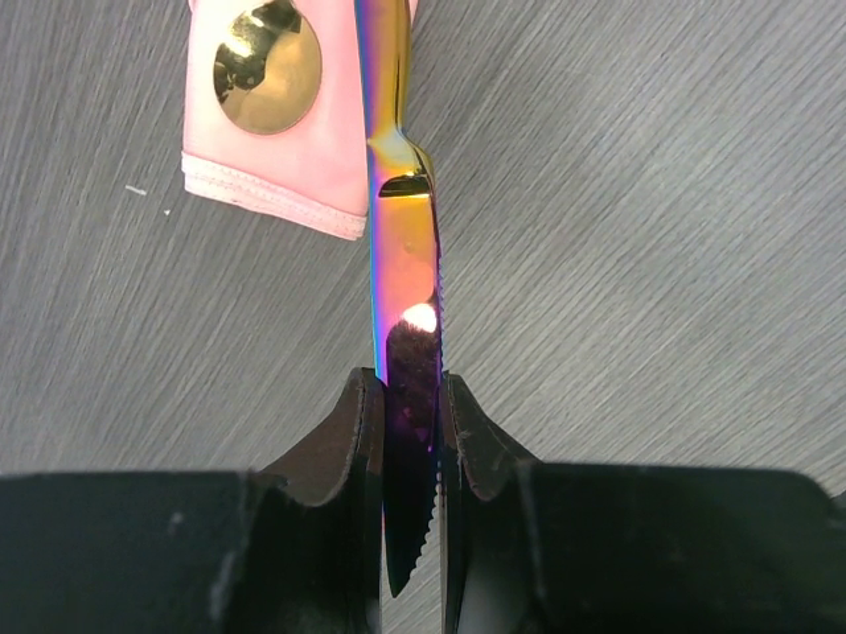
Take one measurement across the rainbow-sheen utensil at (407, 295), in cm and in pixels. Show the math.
Real size ≈ 1.8 cm
Edges: (371, 298), (439, 294)
Apparent size = sqrt((439 - 371)^2 + (298 - 294)^2) = 68 px
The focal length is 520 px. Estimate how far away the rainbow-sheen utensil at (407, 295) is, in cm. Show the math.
Distance = focal length * real size / apparent size = 520 * 1.8 / 68 = 13.8 cm
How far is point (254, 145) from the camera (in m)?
0.20
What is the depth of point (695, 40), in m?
0.17
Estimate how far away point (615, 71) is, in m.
0.18
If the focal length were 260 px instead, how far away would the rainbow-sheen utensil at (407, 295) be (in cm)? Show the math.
Distance = focal length * real size / apparent size = 260 * 1.8 / 68 = 6.9 cm
